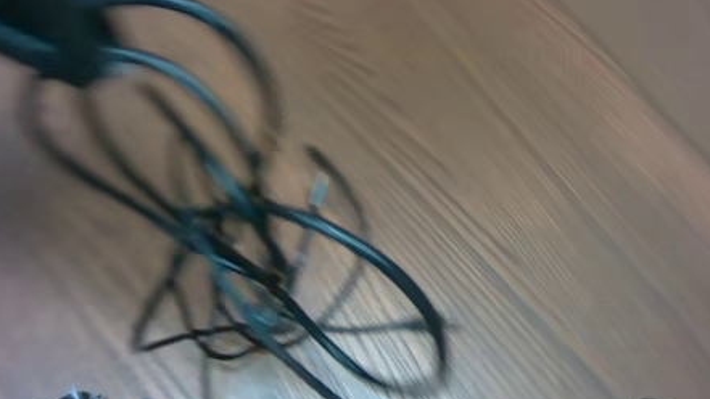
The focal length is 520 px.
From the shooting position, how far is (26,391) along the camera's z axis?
0.377 metres

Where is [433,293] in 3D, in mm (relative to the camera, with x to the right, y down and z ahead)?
(68, 81, 442)

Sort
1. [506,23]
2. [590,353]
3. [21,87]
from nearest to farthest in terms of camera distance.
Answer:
[590,353], [21,87], [506,23]

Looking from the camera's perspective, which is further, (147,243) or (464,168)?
(464,168)

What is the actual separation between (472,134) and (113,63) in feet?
1.331

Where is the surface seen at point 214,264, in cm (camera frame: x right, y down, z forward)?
(-11.3, 5.3, 42.6)

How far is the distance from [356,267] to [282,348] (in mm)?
91

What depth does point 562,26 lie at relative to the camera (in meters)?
0.602

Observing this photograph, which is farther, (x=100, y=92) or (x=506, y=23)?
(x=506, y=23)

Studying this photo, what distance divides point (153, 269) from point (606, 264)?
0.398 metres

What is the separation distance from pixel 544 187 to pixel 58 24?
1.453ft

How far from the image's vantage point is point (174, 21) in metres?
0.545

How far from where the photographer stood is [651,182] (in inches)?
20.36

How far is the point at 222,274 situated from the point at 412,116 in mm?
238

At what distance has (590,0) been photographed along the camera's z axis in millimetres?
587

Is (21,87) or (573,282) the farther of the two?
(21,87)

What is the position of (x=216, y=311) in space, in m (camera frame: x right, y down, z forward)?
(-0.110, 0.090, 0.417)

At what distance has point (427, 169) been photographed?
1.629 ft

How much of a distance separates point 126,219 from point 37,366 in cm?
12.9

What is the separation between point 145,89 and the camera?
50.4cm

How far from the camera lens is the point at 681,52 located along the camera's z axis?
520 mm

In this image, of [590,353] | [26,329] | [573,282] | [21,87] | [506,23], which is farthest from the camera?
[506,23]

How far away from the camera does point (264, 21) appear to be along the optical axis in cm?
55.8
